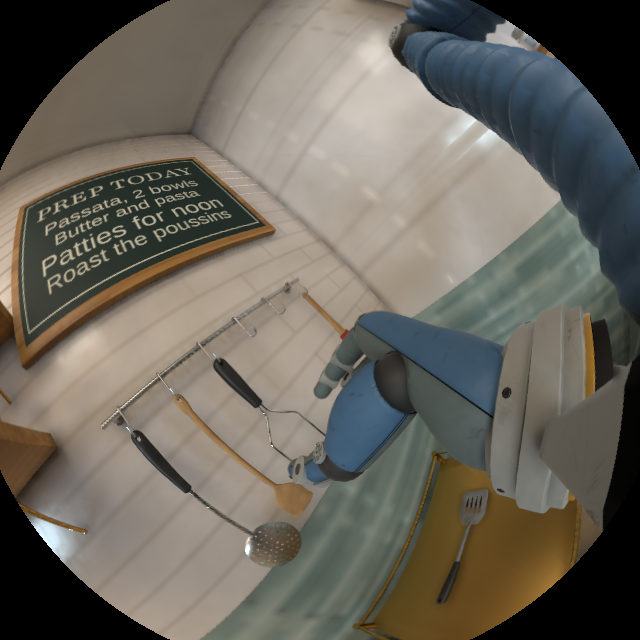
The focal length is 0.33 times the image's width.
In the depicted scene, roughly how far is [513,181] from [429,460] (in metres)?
1.026

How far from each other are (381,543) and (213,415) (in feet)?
1.833

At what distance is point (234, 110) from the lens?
26.81 inches

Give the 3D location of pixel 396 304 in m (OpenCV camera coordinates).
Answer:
(0.329, -0.067, 0.875)

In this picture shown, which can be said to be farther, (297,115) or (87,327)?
(297,115)

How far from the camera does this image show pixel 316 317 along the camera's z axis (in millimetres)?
634

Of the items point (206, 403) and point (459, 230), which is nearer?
point (206, 403)

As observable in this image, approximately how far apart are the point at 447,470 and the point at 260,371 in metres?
0.645

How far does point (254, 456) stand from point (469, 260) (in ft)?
2.893

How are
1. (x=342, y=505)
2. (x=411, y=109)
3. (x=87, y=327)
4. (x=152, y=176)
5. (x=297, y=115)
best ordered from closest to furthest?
1. (x=87, y=327)
2. (x=342, y=505)
3. (x=411, y=109)
4. (x=152, y=176)
5. (x=297, y=115)

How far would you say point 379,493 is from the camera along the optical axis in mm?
422

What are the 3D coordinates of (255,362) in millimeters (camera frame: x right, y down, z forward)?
(-144, 95, 454)

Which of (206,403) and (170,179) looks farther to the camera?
(170,179)

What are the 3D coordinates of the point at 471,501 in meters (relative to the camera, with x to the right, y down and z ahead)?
(0.402, 0.481, 0.311)

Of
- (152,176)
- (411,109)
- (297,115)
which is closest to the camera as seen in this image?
(411,109)

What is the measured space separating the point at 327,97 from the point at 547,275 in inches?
43.48

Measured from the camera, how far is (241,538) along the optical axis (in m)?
0.225

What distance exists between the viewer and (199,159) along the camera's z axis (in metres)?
0.750

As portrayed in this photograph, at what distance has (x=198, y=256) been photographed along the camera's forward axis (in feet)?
1.563

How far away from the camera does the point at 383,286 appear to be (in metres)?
0.865

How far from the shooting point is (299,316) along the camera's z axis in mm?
599

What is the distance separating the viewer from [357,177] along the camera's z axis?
67.9 cm

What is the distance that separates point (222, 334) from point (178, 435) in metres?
0.238
